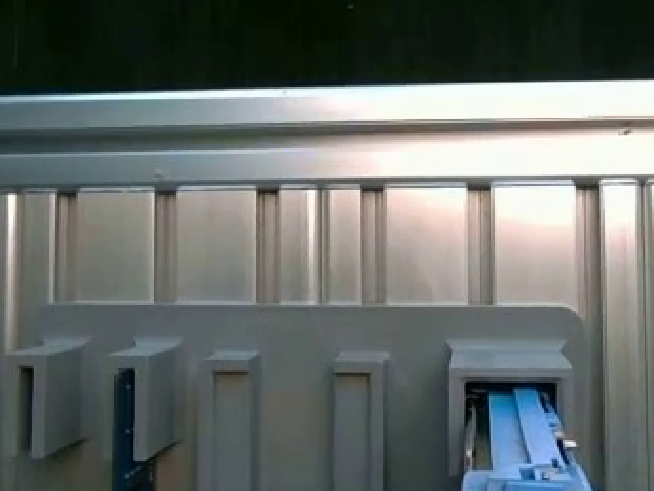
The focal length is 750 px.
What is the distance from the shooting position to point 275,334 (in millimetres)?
274

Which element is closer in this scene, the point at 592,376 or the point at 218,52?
the point at 592,376

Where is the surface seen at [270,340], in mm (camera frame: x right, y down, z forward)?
(-19, 33, 275)

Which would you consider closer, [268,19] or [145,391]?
[145,391]

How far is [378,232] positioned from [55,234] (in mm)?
120

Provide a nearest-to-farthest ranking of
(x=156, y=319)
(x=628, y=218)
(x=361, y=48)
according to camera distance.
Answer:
(x=628, y=218), (x=156, y=319), (x=361, y=48)

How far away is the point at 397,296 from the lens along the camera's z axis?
10.74 inches

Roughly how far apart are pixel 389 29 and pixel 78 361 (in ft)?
2.831

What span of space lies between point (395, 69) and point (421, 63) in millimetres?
39

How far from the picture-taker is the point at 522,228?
265 mm

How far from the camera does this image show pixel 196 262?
28.6 centimetres

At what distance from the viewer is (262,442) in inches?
10.84

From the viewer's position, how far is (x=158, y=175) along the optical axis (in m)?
0.287

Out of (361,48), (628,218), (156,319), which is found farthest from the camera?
(361,48)

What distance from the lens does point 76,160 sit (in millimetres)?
292

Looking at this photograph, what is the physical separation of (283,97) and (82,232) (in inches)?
3.55

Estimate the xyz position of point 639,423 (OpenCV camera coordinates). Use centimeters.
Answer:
(11.2, 6.4, 26.1)

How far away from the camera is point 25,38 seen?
3.801 feet

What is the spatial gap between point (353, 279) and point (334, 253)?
12mm

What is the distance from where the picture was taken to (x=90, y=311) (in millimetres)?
288

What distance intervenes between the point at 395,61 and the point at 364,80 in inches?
2.02

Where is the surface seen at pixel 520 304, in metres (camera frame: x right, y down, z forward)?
(0.069, 0.021, 0.265)
